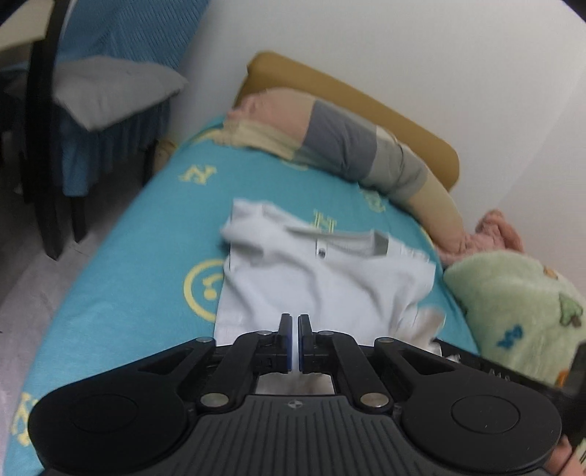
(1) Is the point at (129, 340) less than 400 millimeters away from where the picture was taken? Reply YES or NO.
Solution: YES
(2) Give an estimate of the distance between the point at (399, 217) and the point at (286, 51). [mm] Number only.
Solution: 676
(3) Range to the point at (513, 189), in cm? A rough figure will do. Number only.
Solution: 94
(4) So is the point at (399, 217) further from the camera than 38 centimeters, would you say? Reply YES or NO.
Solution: YES
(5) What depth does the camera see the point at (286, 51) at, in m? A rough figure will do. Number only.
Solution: 0.73
